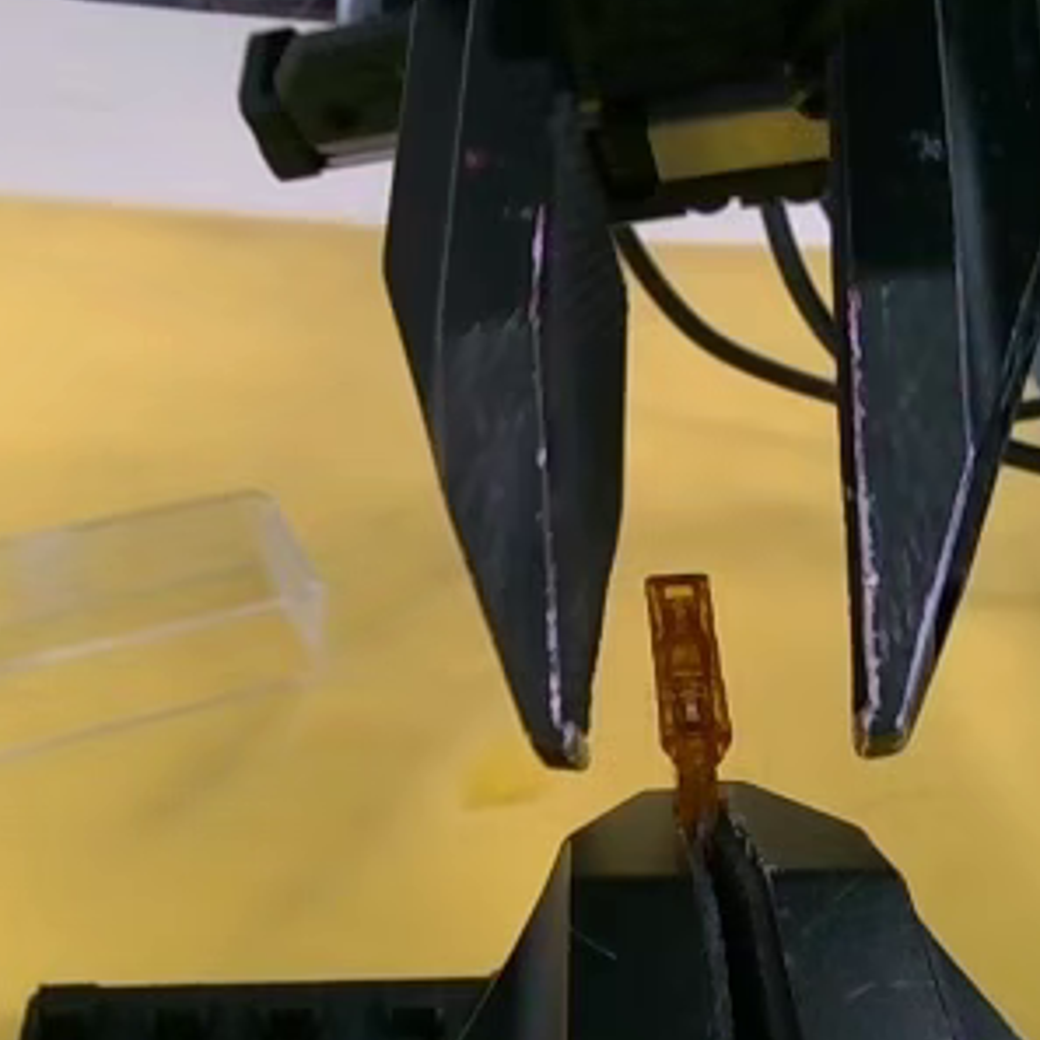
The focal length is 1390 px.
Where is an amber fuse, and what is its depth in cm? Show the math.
Pixel: (688, 674)
Opposite edges: (680, 577), (703, 821)
Size in pixels = sqrt((703 - 680)**2 + (821 - 577)**2) = 245 px
Physical size ~ 1.6 cm
Distance from the camera = focal length * physical size / size in pixels = 1390 * 1.6 / 245 = 9.1 cm
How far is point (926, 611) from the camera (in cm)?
9.4
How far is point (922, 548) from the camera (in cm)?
9.4
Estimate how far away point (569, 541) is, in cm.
9.8
